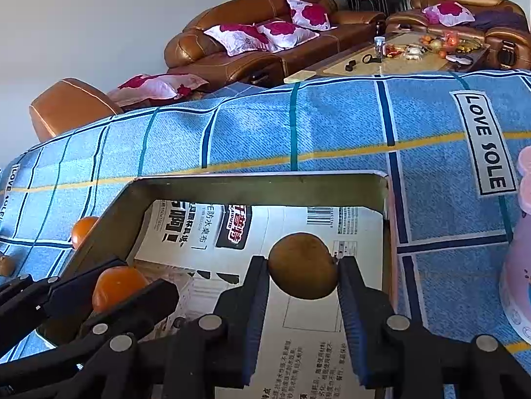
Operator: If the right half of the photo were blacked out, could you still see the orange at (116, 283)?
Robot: yes
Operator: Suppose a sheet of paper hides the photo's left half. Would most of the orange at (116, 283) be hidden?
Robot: yes
